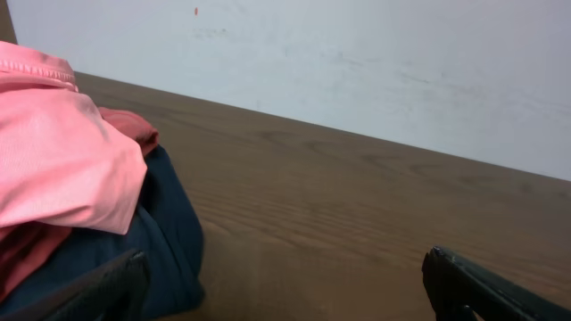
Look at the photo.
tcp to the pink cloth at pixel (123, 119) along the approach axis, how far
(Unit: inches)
7.9
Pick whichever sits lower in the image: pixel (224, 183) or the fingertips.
the fingertips
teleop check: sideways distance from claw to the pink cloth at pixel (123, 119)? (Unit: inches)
6.3 left
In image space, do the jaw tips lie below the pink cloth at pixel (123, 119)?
yes
